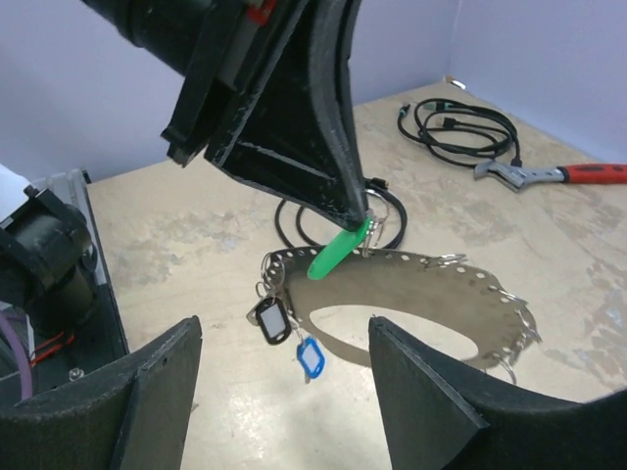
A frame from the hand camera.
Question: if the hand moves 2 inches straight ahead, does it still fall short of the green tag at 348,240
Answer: Yes.

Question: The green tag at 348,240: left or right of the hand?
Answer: The green tag at 348,240 lies to the gripper's right.

